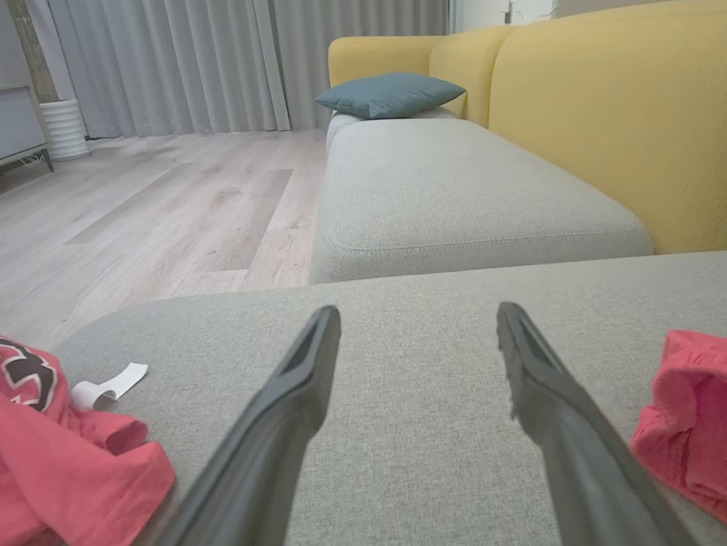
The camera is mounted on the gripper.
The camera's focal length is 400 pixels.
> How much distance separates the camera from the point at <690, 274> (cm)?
Roughly 37.5 cm.
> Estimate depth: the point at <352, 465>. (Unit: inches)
8.9 in from the camera.
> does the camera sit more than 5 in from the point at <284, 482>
no
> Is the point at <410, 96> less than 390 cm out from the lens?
yes
